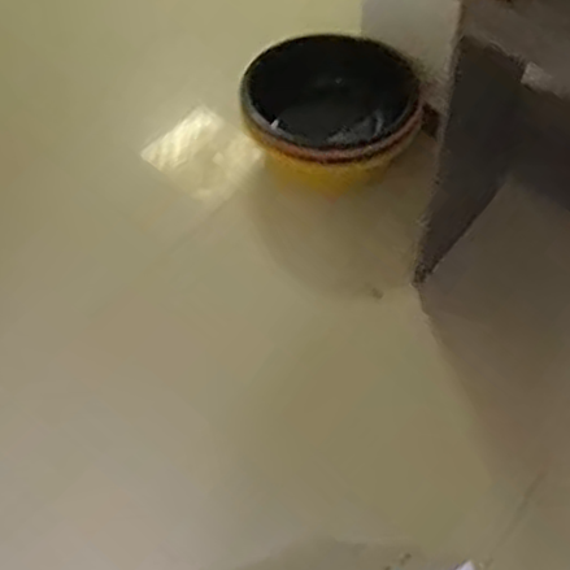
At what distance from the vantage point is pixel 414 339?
1619 millimetres

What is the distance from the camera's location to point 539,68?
147.6cm

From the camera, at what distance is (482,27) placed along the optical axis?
4.763 ft

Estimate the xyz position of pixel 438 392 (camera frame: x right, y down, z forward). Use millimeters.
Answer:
(258, 176, 1562)

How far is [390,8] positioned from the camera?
185.0 centimetres

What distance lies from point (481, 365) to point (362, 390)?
206 millimetres

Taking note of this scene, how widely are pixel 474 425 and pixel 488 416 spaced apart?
0.091 ft

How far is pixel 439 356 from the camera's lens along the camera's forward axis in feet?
5.20

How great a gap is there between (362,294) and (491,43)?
1.664 feet

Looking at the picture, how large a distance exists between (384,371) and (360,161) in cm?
42.6

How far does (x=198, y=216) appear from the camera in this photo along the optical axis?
1.84 meters

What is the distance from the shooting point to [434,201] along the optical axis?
5.433 ft

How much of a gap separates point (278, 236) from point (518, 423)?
570mm

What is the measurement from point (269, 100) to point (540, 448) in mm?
897

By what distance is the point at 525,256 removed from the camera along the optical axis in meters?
1.57

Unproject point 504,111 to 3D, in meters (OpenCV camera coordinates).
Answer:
(0.379, -0.299, 1.543)

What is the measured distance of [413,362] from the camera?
1.60 m

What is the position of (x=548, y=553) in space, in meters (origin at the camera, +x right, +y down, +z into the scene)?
(0.407, 0.407, 1.456)
